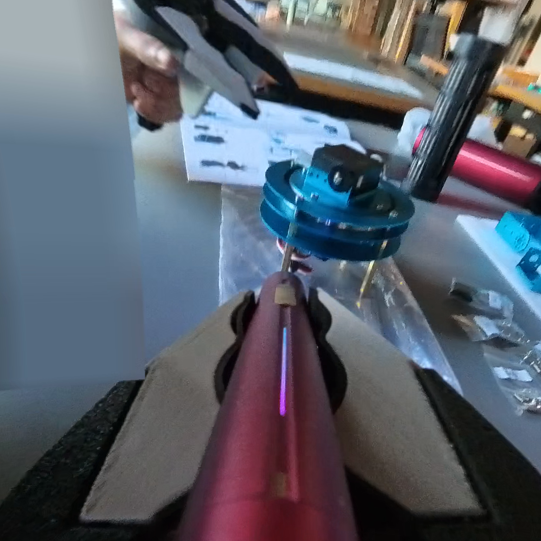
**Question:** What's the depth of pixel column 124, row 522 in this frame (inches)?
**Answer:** Around 2.2 in.

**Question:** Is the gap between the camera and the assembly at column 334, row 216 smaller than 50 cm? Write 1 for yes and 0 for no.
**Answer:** 1

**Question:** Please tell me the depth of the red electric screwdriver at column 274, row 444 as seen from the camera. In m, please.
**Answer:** Around 0.056 m.

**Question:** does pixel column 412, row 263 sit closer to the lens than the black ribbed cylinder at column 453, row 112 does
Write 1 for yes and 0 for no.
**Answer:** 1

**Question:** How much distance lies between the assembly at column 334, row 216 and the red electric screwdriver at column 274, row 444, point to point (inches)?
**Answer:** Around 9.1 in.

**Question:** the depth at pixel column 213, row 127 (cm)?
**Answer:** Around 61.8 cm.

